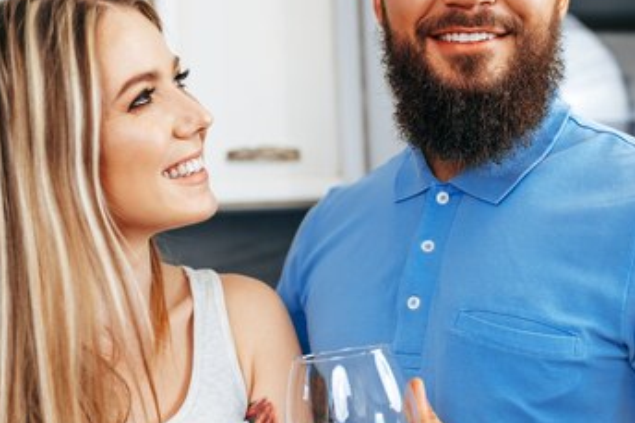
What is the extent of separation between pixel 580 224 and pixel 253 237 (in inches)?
59.7

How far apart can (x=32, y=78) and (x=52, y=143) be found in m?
0.08

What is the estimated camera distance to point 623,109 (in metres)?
2.11

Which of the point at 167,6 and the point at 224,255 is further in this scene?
the point at 224,255

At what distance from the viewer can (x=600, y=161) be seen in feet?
4.16

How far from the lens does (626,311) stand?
3.78ft

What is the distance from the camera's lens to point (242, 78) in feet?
7.58

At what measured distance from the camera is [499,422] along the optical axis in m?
1.21

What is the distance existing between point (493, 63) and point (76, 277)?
0.58m

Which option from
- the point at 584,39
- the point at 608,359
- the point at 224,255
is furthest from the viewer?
the point at 224,255

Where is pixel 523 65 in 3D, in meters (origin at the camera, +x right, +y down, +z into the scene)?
(0.26, -0.18, 1.32)

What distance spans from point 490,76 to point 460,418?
427 millimetres

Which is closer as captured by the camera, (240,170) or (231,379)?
(231,379)

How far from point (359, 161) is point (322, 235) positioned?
839mm

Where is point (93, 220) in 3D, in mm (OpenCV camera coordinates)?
(-269, 11, 1249)

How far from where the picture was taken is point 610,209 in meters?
1.20

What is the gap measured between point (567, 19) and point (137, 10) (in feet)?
3.48

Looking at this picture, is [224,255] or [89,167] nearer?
[89,167]

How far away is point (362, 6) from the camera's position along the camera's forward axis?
2.34 meters

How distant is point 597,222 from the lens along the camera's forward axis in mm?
1200

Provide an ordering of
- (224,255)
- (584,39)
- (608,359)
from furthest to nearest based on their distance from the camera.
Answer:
(224,255) → (584,39) → (608,359)

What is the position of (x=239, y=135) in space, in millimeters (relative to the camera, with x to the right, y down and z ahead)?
(-174, -167, 2306)

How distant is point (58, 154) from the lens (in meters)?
1.25
